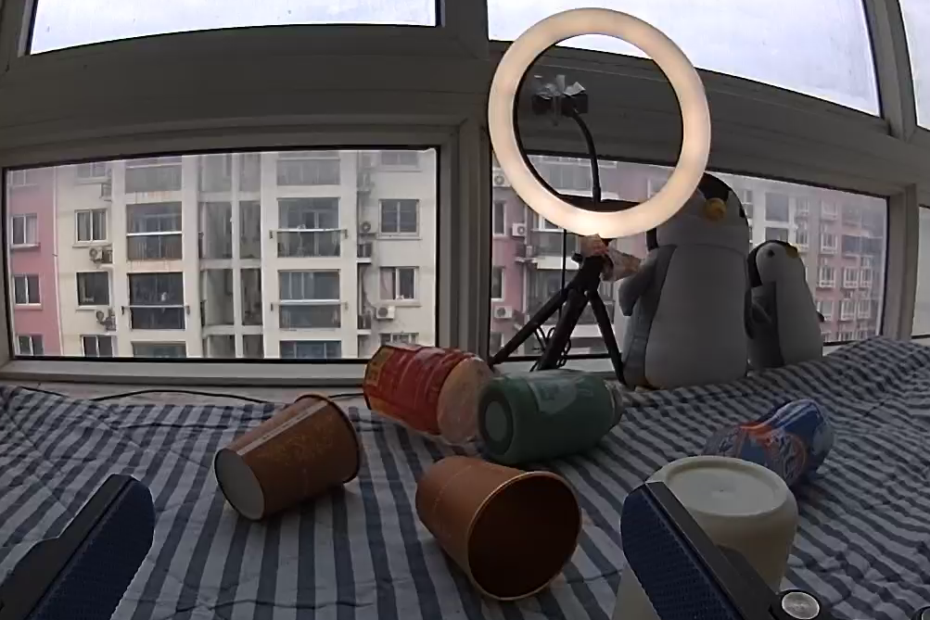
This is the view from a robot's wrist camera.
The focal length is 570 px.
Operator: To put the white cup at x=738, y=500 at the image centre by sliding the object itself, should it move right or left?
Robot: left
Operator: Is the brown cup at x=300, y=450 closer to the left or right edge of the photo?
Robot: left
Operator: Is pulling the white cup at x=738, y=500 to the left in the photo a way to move it away from the brown cup at x=300, y=450?
Robot: no
Operator: Pulled directly away from the camera, would the white cup at x=738, y=500 lead the way ahead of the brown cup at x=300, y=450?
Robot: no
